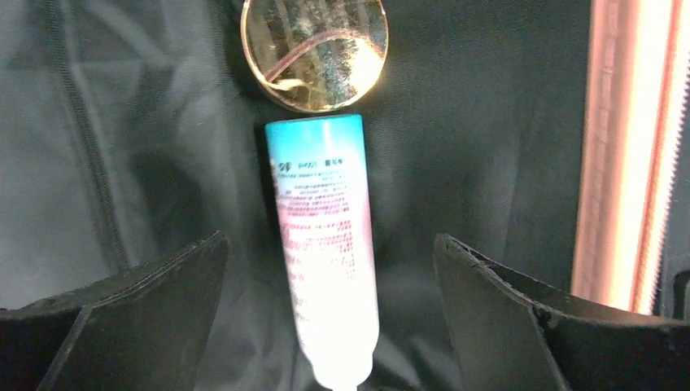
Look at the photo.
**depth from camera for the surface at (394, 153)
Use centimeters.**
That's 19.2 centimeters.

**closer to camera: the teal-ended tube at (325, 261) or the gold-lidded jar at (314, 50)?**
The gold-lidded jar is in front.

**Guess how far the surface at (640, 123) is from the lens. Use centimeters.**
That's 9.8 centimeters.

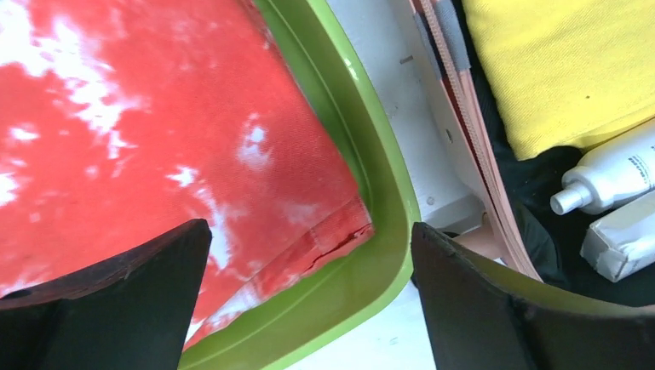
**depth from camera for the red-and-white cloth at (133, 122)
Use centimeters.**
That's 20.7 centimeters.

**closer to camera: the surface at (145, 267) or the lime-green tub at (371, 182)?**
The surface at (145, 267) is in front.

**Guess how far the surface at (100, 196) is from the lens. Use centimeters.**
That's 21.5 centimeters.

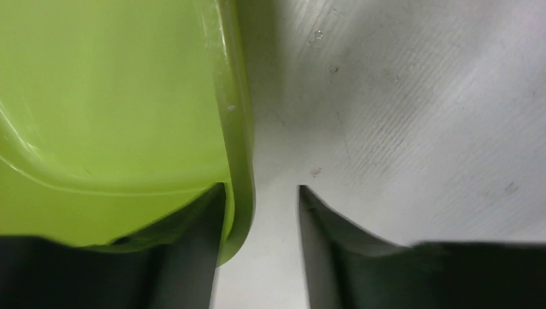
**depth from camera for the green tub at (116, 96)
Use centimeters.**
That's 19.2 centimeters.

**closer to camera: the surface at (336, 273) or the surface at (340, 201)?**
The surface at (336, 273) is in front.

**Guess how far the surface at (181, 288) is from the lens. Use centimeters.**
That's 7.8 centimeters.

